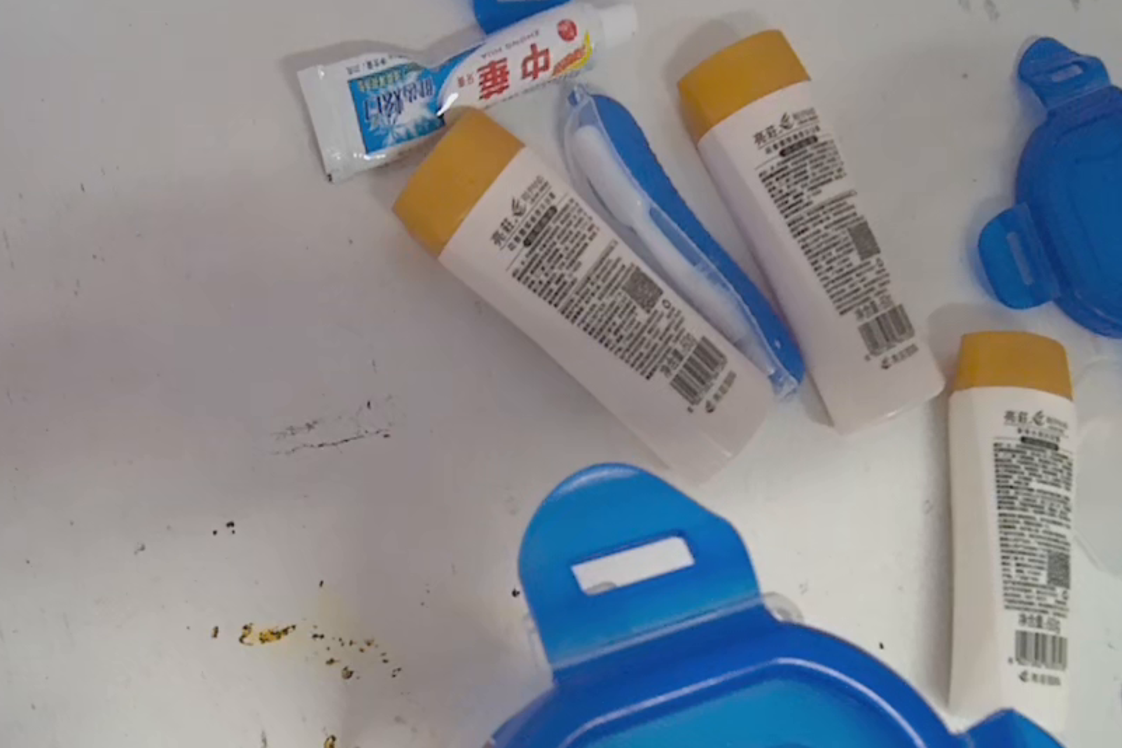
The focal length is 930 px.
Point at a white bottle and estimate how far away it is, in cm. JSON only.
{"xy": [769, 149], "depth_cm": 29.2}
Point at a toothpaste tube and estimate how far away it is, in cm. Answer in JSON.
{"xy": [385, 102], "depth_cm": 27.4}
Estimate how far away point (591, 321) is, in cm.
27.1
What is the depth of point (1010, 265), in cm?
32.8
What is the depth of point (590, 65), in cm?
29.3
